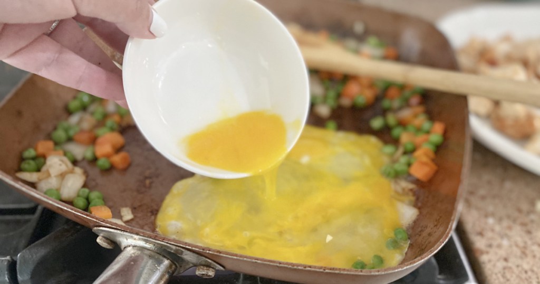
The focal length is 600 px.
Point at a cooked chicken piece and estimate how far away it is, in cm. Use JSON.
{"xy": [513, 120], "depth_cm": 38.4}
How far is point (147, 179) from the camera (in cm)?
35.4
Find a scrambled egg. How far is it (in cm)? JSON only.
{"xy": [300, 208], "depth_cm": 33.3}
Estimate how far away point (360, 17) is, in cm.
43.8
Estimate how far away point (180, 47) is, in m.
0.317
